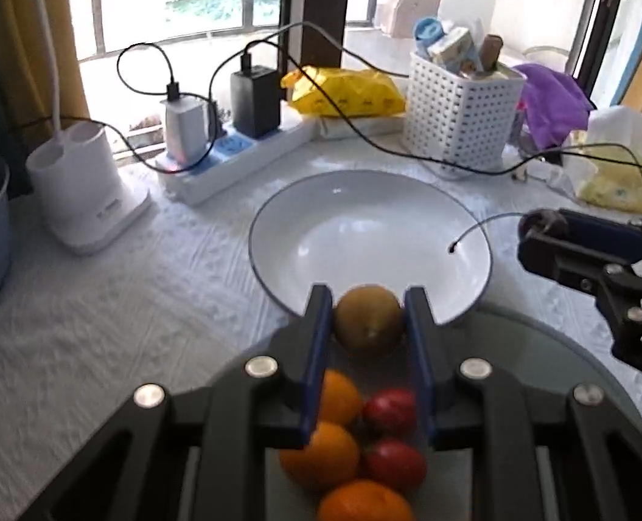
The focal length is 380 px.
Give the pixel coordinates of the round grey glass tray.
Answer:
(543, 348)

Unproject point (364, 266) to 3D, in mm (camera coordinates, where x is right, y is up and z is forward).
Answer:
(33, -5, 279)

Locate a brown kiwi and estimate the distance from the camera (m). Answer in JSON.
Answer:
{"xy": [369, 320], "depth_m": 0.112}

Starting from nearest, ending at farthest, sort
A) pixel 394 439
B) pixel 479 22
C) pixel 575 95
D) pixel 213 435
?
pixel 213 435
pixel 394 439
pixel 479 22
pixel 575 95

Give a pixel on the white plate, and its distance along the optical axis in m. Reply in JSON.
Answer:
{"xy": [306, 231], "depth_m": 0.301}

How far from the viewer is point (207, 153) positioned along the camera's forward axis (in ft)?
1.076

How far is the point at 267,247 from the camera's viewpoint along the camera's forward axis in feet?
0.882

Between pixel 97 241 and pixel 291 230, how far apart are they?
16.8cm

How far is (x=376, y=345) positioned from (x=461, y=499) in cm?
13.3

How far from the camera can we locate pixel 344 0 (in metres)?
0.382

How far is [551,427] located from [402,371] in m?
0.164

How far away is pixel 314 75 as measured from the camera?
0.386 meters

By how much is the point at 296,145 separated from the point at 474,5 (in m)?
2.192

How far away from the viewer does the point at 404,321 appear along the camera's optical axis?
11.5 centimetres

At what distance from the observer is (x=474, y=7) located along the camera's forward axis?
1.778 metres

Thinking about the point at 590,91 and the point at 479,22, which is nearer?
the point at 479,22

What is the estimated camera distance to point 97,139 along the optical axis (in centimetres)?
27.9

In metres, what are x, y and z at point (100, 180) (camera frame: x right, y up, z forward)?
(-0.208, 0.065, 0.298)

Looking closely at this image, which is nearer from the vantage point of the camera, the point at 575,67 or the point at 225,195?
the point at 225,195

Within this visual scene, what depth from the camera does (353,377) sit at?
222 mm
